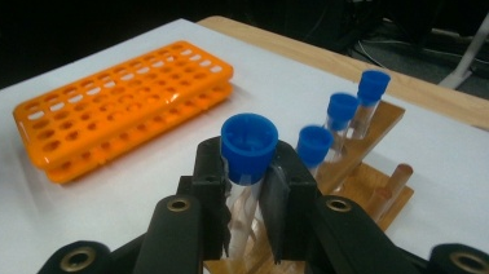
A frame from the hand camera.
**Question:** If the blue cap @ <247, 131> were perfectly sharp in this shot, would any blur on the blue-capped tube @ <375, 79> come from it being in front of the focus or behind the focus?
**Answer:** Behind the focus.

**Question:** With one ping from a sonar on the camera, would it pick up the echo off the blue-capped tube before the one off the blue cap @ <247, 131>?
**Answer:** No.

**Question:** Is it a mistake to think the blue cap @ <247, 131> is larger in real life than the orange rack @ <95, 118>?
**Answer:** Yes.

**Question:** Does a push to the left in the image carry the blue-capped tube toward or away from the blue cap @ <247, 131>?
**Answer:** Toward.

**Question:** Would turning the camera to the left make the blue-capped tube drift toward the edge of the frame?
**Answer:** Yes.

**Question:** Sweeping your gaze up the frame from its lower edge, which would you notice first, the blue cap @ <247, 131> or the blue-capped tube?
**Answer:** The blue cap.

